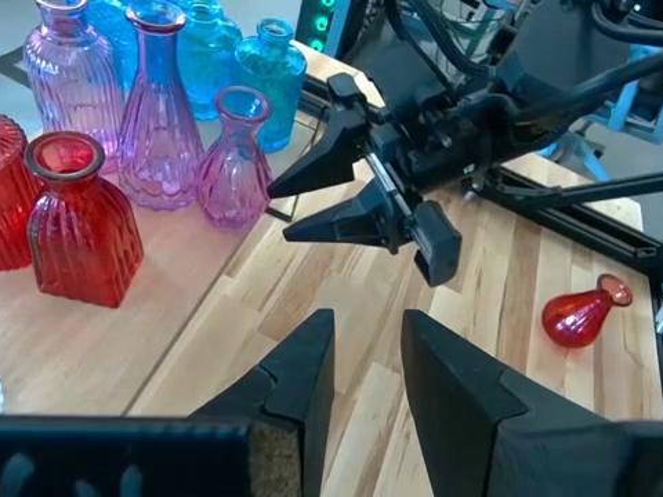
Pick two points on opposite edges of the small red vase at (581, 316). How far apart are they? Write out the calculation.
Physical size ~ 10.3 cm
Edge pixels: (548, 332), (630, 293)
Size in pixels = sqrt((630 - 548)**2 + (332 - 293)**2) = 91 px
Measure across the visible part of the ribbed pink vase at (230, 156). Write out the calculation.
Physical size ~ 4.5 cm
Edge pixels: (208, 154), (267, 161)
Size in pixels = sqrt((267 - 208)**2 + (161 - 154)**2) = 59 px
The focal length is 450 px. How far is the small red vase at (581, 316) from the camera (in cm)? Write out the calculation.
Distance from the camera = focal length * physical size / size in pixels = 450 * 10.3 / 91 = 50.9 cm
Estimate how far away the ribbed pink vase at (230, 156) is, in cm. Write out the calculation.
Distance from the camera = focal length * physical size / size in pixels = 450 * 4.5 / 59 = 34.3 cm
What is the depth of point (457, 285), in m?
0.59
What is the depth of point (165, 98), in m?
0.31
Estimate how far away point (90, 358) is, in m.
0.28
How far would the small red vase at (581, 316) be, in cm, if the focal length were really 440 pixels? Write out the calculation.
Distance from the camera = focal length * physical size / size in pixels = 440 * 10.3 / 91 = 49.8 cm
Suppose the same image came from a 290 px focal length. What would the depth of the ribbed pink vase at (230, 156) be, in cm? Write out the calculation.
Distance from the camera = focal length * physical size / size in pixels = 290 * 4.5 / 59 = 22.1 cm
